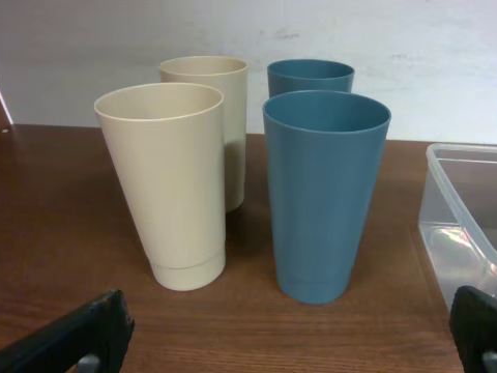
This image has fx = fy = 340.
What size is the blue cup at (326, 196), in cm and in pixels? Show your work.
Actual size ≈ 18.0 cm
Edge pixels: (326, 91), (326, 302)
Size in pixels = 302 - 91 = 211 px
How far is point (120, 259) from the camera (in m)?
0.338
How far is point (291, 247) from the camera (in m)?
0.267
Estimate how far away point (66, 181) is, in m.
0.464
